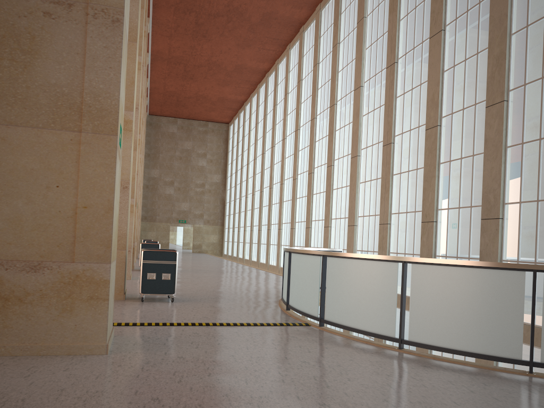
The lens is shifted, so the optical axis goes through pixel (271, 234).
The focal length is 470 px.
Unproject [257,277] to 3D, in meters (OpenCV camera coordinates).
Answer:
(-0.75, 2.27, 24.99)

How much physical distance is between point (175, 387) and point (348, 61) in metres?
23.3

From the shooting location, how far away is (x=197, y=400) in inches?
220

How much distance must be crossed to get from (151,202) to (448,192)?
48653mm

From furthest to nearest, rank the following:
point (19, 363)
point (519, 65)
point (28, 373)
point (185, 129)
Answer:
1. point (185, 129)
2. point (519, 65)
3. point (19, 363)
4. point (28, 373)

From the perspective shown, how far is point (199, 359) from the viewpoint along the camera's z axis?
24.5ft

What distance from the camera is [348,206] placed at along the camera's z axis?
2466 cm

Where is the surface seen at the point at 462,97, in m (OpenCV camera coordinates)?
(6.51, -4.69, 16.06)

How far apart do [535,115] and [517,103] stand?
877 millimetres

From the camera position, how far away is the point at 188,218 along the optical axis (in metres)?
61.2

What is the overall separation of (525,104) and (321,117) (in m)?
16.8

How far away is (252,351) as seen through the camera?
26.8ft

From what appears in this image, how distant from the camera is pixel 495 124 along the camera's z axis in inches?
560

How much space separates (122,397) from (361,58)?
22.0 metres

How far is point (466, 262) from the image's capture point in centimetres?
807

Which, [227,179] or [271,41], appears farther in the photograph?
[227,179]

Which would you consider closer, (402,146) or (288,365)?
(288,365)

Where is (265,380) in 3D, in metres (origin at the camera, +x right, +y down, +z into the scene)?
(-0.09, 2.03, 6.53)

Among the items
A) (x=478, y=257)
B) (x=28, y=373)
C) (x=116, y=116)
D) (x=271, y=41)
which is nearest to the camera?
(x=28, y=373)

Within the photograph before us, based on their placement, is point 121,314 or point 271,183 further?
point 271,183

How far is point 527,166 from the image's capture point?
517 inches

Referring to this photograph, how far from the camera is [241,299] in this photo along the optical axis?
15.4 metres

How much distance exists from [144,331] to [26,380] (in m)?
3.46
